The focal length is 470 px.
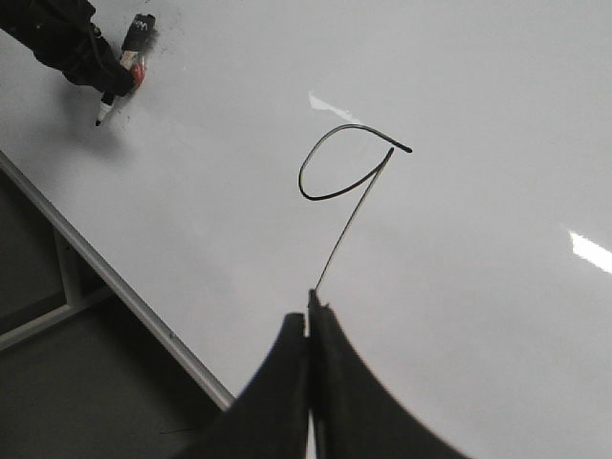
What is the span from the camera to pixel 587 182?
0.325 m

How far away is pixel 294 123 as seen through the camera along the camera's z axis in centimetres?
45.2

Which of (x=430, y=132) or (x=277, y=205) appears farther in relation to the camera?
(x=277, y=205)

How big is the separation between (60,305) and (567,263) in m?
1.200

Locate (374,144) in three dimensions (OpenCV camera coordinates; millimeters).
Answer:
(62, -64, 411)

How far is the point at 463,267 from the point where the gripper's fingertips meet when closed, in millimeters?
274

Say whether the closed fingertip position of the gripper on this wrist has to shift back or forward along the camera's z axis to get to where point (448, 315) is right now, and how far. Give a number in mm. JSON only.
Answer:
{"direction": "forward", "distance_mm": 248}

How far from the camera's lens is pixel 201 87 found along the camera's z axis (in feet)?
1.666

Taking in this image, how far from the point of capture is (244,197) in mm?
472

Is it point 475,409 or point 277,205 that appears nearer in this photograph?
point 475,409

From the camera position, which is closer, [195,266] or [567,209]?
[567,209]

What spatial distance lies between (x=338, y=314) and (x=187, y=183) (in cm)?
22.0

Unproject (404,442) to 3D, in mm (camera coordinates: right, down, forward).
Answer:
(13, 30, 63)

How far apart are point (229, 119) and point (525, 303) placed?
1.057 ft

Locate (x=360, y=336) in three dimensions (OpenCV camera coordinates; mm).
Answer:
(48, 100, 400)

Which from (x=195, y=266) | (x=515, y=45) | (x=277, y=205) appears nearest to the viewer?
(x=515, y=45)

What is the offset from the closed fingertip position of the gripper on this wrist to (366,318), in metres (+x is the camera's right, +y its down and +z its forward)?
(0.051, 0.053, 0.282)

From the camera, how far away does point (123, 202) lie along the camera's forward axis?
55.2 cm

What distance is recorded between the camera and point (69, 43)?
452mm

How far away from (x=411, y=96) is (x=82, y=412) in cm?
108.4

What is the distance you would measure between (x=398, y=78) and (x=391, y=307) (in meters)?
0.194

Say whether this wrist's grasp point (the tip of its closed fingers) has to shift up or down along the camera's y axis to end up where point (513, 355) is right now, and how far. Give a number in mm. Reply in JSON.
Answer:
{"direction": "down", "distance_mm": 65}

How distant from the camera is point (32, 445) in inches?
43.32

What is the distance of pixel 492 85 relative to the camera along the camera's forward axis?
364mm

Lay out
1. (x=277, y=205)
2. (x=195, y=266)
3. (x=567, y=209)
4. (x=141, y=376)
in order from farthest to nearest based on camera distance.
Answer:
(x=141, y=376)
(x=195, y=266)
(x=277, y=205)
(x=567, y=209)

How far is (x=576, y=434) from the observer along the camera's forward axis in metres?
0.313

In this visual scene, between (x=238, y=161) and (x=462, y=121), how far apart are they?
0.219 meters
